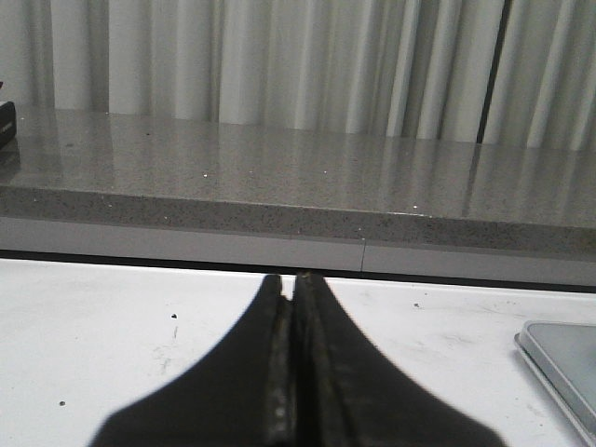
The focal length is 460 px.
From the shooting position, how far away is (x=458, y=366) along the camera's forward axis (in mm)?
445

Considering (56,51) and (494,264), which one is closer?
(494,264)

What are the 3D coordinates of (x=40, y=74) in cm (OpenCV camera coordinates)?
(-62.7, -31.3, 111.9)

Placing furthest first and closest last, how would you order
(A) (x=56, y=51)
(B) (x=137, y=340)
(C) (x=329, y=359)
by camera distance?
(A) (x=56, y=51)
(B) (x=137, y=340)
(C) (x=329, y=359)

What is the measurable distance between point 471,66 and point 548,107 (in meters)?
0.23

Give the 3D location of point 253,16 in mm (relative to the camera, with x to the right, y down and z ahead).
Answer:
(-107, -444, 1093)

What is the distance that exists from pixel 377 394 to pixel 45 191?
0.59m

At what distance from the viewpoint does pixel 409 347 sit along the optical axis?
1.535 feet

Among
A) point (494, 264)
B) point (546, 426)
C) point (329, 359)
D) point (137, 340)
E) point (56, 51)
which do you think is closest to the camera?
point (329, 359)

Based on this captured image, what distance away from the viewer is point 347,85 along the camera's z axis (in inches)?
45.38

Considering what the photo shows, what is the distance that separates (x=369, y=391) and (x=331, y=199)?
1.784 ft

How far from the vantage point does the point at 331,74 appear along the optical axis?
116.5 cm

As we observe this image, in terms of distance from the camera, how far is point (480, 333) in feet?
1.65

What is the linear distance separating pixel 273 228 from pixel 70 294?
24.2 centimetres

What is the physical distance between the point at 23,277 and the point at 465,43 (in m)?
1.07

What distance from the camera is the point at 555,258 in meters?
0.61

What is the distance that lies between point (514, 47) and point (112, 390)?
1.15 m

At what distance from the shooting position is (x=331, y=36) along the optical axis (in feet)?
3.74

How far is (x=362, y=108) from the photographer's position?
3.828 feet

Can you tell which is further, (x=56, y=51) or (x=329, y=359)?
(x=56, y=51)

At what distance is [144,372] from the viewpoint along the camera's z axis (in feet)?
1.31

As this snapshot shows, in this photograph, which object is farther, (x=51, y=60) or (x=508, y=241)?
(x=51, y=60)

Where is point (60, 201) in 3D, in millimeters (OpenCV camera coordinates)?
(-291, -1, 564)
